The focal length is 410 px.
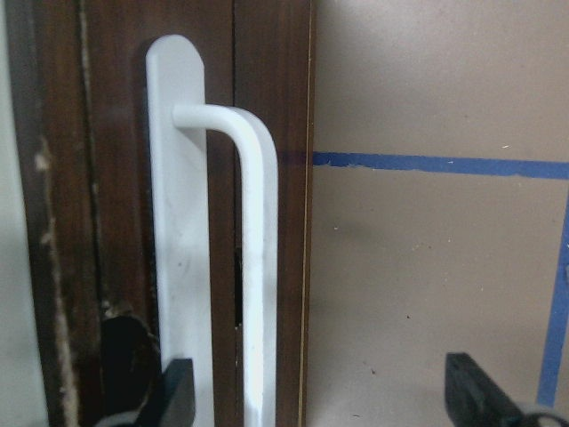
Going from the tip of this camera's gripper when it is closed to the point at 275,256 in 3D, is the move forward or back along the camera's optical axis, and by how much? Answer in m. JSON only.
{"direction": "back", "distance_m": 0.024}

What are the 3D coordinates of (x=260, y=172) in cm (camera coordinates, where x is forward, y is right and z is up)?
(12.3, -0.8, 1.3)

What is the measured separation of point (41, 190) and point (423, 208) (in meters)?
0.224

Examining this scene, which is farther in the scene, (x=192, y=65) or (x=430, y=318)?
(x=430, y=318)

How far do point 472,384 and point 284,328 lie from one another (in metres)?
0.150

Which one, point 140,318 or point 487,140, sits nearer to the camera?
point 140,318

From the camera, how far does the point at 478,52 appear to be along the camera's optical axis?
24.0cm

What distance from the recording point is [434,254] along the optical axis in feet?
0.879

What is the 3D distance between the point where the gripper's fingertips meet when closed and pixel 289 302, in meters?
0.104

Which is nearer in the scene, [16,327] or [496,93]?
[16,327]

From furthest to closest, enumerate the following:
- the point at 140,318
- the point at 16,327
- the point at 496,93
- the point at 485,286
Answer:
the point at 485,286 > the point at 496,93 > the point at 140,318 > the point at 16,327

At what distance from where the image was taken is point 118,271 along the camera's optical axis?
0.118 meters

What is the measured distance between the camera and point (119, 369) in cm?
12.2

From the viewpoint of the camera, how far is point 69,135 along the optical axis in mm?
100

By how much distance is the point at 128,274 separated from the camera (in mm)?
122

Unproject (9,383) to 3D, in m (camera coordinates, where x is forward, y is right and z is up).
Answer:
(0.098, -0.066, -0.040)

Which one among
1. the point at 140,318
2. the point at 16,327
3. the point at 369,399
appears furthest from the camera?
the point at 369,399

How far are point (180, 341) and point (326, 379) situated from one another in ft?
0.656

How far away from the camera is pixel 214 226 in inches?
6.28

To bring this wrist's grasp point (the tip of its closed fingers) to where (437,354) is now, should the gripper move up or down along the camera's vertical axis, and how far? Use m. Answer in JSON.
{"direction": "down", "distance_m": 0.036}

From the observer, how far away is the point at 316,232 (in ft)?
0.967

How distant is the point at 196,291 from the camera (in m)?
0.148

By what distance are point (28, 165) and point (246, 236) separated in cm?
6.1

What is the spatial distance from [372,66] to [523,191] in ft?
0.390

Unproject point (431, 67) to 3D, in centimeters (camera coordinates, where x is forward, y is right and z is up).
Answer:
(25.0, 8.8, 9.0)

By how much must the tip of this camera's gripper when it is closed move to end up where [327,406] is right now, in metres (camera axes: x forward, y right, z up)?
(0.155, 0.020, -0.088)

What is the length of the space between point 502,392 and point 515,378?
6.99 inches
